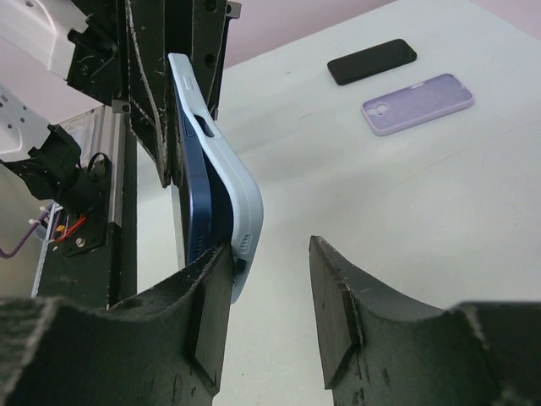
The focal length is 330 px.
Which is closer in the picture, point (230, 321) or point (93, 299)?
point (230, 321)

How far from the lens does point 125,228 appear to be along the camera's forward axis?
52.2cm

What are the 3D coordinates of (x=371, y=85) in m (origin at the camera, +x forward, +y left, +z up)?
(0.561, -0.166, 0.204)

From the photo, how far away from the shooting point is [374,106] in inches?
20.47

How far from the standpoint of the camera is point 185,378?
0.237ft

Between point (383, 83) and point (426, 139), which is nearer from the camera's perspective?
point (426, 139)

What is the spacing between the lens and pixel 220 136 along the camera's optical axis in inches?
5.29

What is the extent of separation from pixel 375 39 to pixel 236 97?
0.293 meters

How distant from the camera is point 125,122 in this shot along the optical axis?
725 mm

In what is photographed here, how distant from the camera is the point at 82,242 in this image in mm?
502

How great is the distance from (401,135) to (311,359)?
32.9cm

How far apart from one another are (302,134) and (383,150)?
13.3cm

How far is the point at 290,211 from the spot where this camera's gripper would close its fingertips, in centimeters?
30.4

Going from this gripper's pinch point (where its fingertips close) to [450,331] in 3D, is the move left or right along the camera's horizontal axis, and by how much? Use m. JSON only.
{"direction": "right", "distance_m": 0.022}

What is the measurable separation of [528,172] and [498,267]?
0.137m

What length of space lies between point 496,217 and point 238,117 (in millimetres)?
433

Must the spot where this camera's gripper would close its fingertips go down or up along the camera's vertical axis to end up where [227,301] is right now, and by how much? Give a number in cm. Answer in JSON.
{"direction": "down", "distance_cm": 2.1}

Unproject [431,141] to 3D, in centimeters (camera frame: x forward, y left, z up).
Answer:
(45.8, -21.9, 8.8)

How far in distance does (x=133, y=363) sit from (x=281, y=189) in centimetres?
43.1

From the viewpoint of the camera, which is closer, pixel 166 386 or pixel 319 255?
pixel 166 386

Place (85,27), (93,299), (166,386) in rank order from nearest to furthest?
(166,386) → (85,27) → (93,299)

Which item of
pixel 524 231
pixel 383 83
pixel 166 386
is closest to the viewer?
pixel 166 386

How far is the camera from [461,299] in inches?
13.10

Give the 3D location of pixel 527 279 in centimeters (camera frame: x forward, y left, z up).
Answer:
(32.7, -25.4, -7.5)

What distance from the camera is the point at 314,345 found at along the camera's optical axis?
34.4 centimetres

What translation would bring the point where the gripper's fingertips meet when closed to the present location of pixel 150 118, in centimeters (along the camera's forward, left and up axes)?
(7.4, 8.3, 7.5)

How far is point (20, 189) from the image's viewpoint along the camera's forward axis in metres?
0.665
